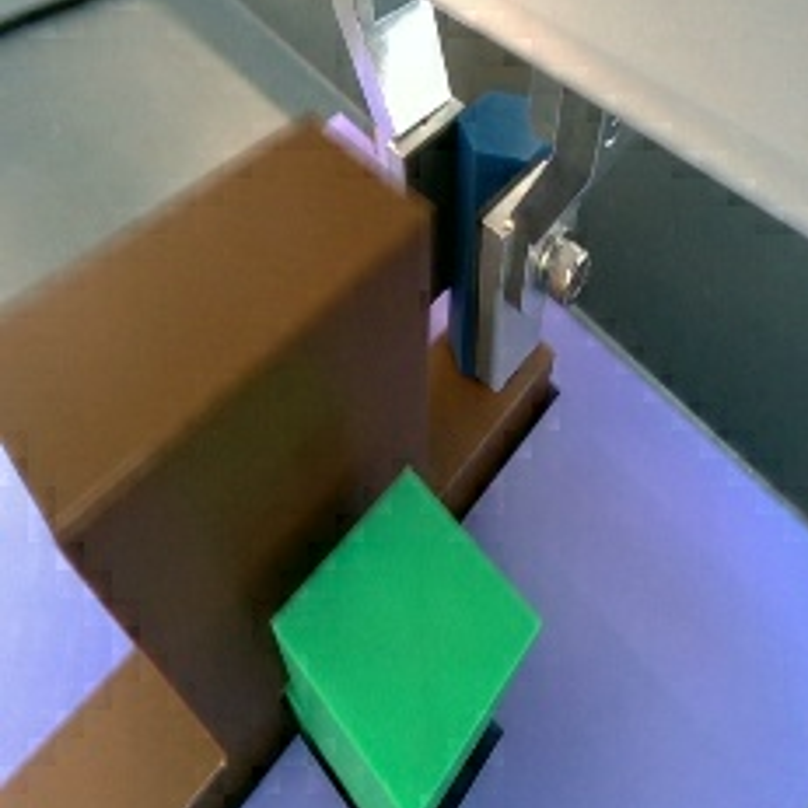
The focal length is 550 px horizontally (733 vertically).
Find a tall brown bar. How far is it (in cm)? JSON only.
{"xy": [211, 404], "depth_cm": 6.2}
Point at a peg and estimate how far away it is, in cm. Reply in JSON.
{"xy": [473, 194], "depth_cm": 12.9}
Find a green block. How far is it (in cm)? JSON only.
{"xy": [407, 662], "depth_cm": 8.1}
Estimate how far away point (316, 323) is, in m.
0.070
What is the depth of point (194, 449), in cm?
6.2
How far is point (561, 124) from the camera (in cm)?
10.0
